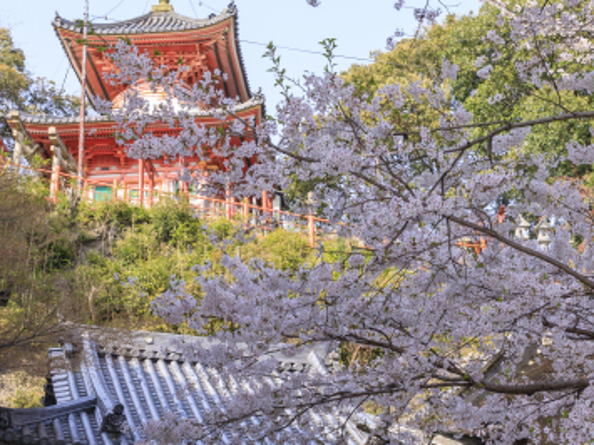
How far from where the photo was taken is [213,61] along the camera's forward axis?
97.4 feet

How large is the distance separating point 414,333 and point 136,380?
719cm

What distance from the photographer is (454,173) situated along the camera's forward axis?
4.95m

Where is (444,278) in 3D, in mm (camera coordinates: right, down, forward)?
(945, 359, 5347)

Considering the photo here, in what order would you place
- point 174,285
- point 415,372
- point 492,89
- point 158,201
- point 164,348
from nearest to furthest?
point 415,372 < point 174,285 < point 164,348 < point 492,89 < point 158,201

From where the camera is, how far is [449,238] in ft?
15.2

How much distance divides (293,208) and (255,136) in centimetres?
63

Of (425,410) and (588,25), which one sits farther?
(425,410)

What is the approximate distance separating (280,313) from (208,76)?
1.60 meters

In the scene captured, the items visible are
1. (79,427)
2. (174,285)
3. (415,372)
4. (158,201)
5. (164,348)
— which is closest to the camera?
(415,372)

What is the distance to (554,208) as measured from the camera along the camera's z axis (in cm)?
537

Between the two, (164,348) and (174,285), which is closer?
(174,285)

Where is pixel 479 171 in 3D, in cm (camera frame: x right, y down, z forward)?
(116, -32, 527)

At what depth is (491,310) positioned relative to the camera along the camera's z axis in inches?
205

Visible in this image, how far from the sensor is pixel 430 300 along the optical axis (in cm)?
544

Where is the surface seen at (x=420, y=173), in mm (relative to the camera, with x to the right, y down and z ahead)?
(760, -303, 5105)

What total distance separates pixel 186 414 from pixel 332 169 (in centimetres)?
728

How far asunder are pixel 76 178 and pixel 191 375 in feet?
41.3

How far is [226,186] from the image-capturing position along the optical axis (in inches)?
218

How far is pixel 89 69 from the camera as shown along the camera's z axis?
30.5 meters

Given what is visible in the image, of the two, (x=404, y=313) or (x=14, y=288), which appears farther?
(x=14, y=288)

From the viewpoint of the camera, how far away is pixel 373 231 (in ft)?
15.7

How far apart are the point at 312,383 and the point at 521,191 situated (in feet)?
6.63
